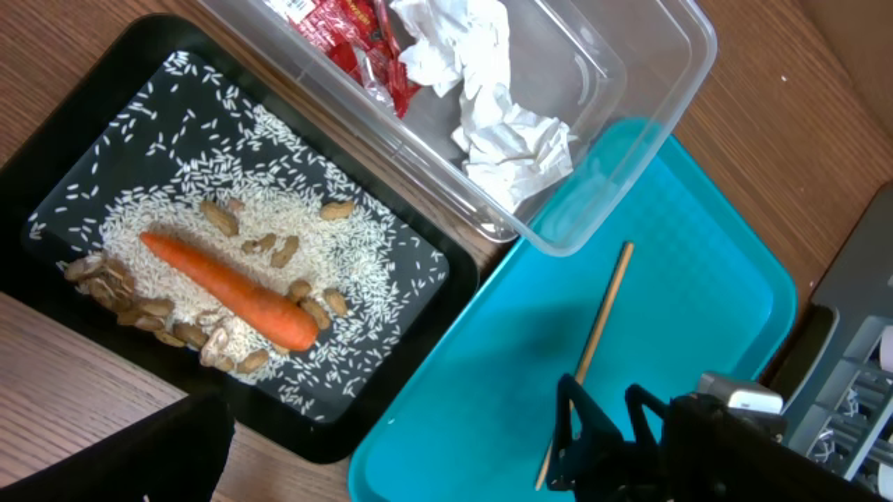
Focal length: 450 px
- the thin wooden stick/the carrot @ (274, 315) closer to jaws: the carrot
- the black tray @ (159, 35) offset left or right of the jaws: 7.1 inches left
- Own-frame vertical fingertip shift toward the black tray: up
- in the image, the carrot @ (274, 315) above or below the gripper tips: above
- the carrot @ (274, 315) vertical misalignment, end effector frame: 4.0 inches down
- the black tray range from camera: 11.1 inches
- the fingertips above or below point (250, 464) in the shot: above
